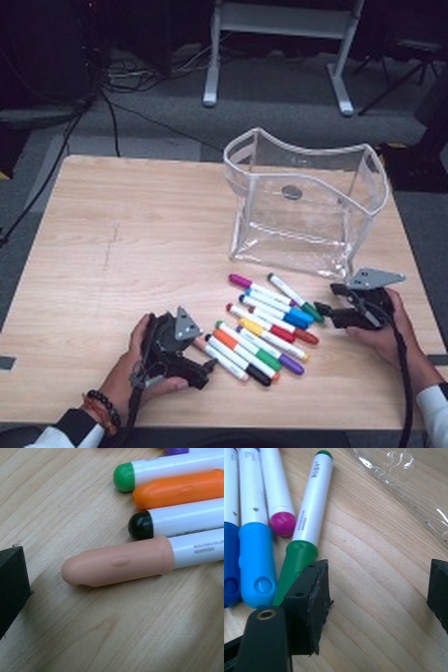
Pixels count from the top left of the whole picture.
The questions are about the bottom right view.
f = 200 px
(1) Which object, the spot at <367, 650> or the spot at <419, 544>, has more distance to the camera?
Solution: The spot at <419, 544>.
(2) Check whether the distance from the camera to the dark-green marker at pixel <304, 536> is below 20 cm. Yes or no?
Solution: Yes.
(3) Work out how far the spot at <357, 580> is from the camera's viewpoint.
Solution: ~11.6 cm.
(4) what is distance of the spot at <244, 607> to the camera
Solution: ~11.3 cm.
(5) From the camera's point of view, which is nearer: the spot at <374, 456> or the spot at <314, 556>?
Solution: The spot at <314, 556>.
(6) I'd like the distance from the camera to the spot at <268, 579>.
Solution: ~10.7 cm.
